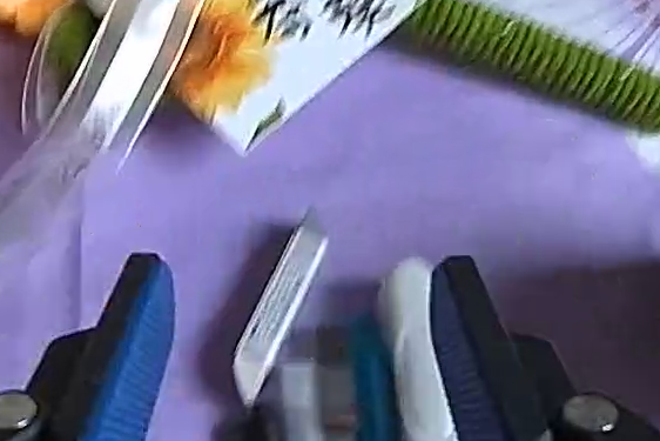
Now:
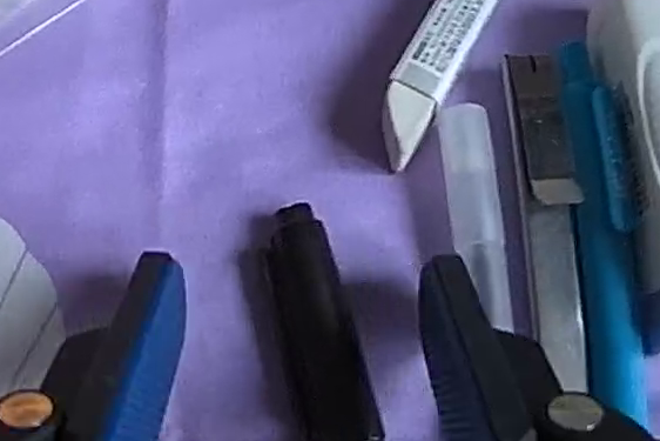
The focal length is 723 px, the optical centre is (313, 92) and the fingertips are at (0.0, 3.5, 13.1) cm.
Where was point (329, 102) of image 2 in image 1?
[197, 356]
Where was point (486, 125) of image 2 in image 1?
[308, 372]
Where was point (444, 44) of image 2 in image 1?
[269, 326]
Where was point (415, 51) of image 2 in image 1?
[251, 330]
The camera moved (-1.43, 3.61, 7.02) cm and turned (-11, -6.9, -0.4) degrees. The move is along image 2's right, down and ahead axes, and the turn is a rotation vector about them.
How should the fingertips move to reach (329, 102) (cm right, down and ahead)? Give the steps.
Match in image 1: (197, 356)
Lens distortion: too large to triangulate
Depth ~ 15.0 cm
Right of the camera = (x - centre x) * depth / focal length = (329 - 313) * 15.0 / 723 = 0.3 cm
Down from the camera = (y - centre y) * depth / focal length = (102 - 92) * 15.0 / 723 = 0.2 cm
From the fingertips = (right, down, depth) - fingertips = (0.3, 0.2, 15.0) - (0.0, 3.5, 13.1) = (0.3, -3.3, 1.9) cm
Between the fingers? no
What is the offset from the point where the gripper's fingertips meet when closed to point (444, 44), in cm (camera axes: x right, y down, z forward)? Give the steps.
Match in image 1: (269, 326)
Lens distortion: too large to triangulate
Depth ~ 13.9 cm
Right of the camera = (x - centre x) * depth / focal length = (444 - 313) * 13.9 / 723 = 2.5 cm
Down from the camera = (y - centre y) * depth / focal length = (44 - 92) * 13.9 / 723 = -0.9 cm
From the fingertips = (right, down, depth) - fingertips = (2.5, -0.9, 13.9) - (0.0, 3.5, 13.1) = (2.5, -4.4, 0.8) cm
Between the fingers? no
